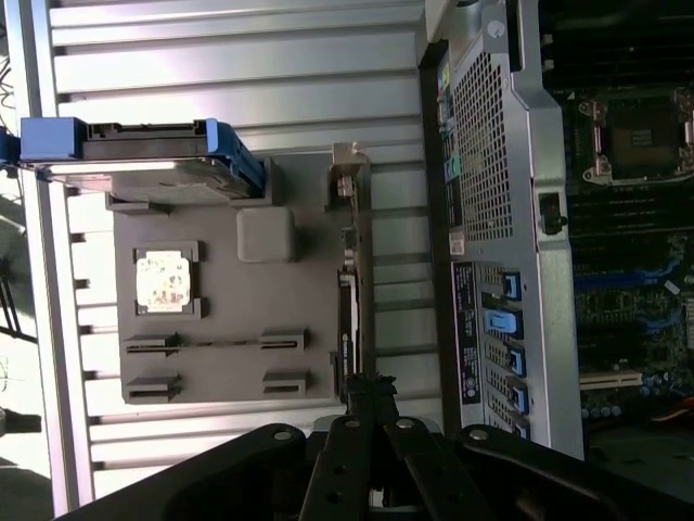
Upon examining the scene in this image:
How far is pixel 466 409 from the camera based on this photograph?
1.168ft

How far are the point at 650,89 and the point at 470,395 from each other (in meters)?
0.29

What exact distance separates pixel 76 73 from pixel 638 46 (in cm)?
47.0

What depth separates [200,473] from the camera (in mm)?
82

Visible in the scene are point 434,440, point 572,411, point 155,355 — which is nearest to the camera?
point 434,440

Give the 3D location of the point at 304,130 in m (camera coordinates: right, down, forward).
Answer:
(-0.036, -0.116, 0.365)

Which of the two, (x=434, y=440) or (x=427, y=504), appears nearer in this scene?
(x=427, y=504)

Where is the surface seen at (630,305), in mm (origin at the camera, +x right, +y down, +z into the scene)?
(238, 33, 353)

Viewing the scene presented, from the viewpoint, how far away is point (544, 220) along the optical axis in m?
0.20

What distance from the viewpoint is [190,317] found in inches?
13.78

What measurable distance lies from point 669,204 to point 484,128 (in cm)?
20.9

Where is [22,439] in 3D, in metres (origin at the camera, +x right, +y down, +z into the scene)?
(-0.933, 0.499, 1.217)

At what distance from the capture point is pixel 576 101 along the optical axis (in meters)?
0.35

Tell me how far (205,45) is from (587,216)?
352 mm

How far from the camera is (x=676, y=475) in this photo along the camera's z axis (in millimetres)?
281

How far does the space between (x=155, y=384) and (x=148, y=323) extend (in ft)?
0.17

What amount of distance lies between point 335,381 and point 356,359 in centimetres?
7.9

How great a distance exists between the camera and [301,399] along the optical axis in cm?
37.4

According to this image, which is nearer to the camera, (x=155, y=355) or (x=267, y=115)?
(x=155, y=355)

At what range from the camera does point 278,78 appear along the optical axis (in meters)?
0.36

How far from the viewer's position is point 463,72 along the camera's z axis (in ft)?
0.93

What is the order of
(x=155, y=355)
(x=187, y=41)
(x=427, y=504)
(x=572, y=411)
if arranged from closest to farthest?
(x=427, y=504), (x=572, y=411), (x=155, y=355), (x=187, y=41)
